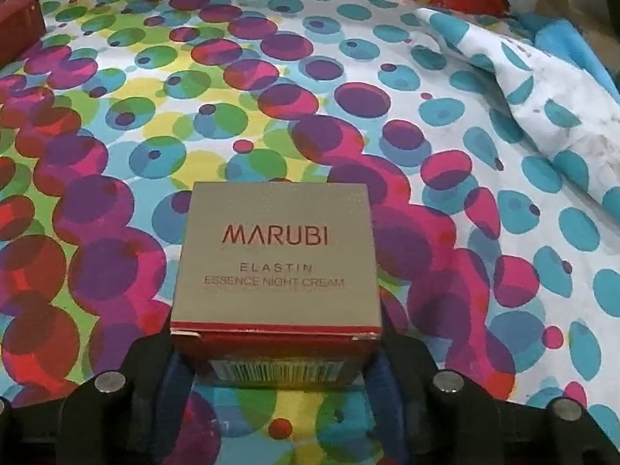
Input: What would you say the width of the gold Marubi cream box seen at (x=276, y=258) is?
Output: Roughly 0.045 meters
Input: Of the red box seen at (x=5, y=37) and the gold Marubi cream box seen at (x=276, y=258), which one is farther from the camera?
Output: The red box
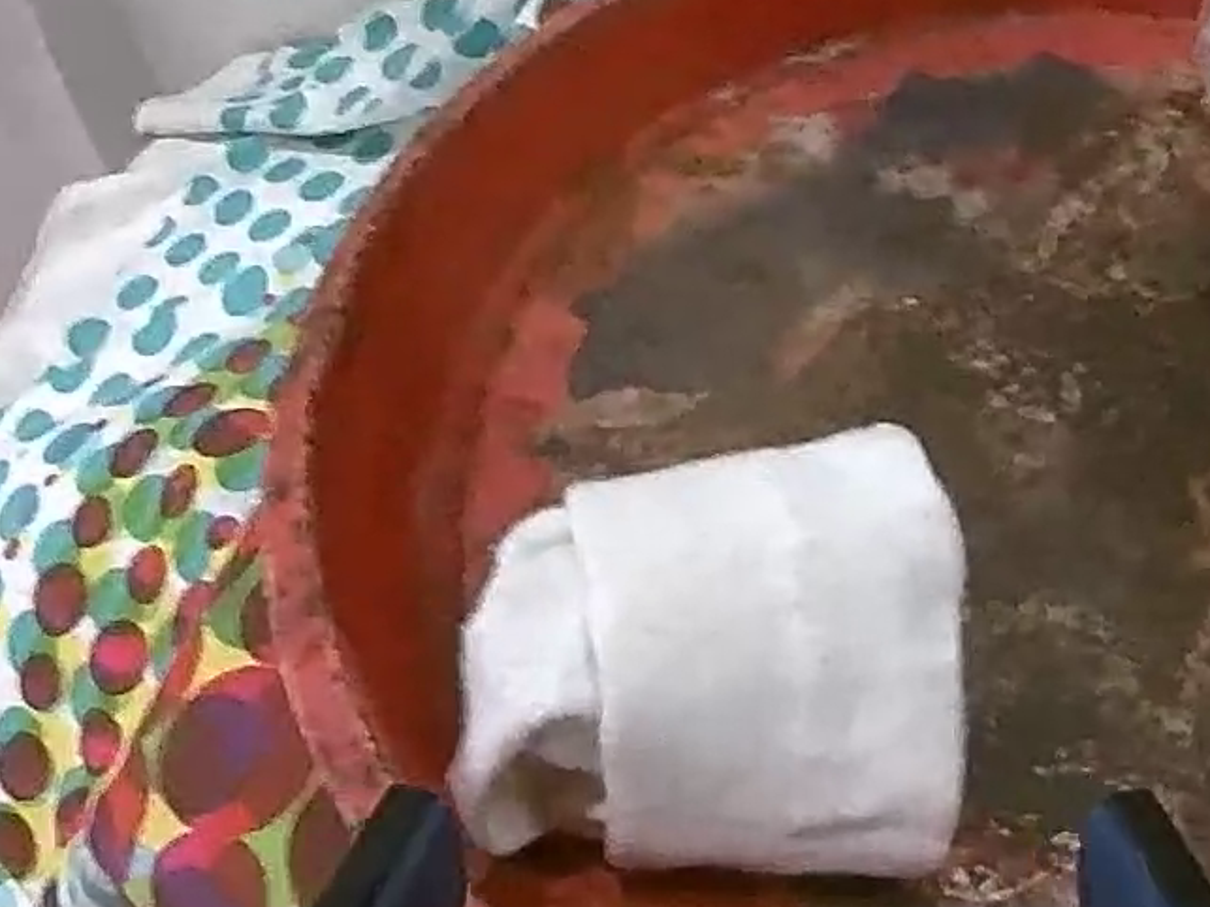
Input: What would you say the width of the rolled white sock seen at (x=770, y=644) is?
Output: Roughly 0.064 meters
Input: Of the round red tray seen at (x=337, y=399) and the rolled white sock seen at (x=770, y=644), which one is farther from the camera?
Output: The round red tray
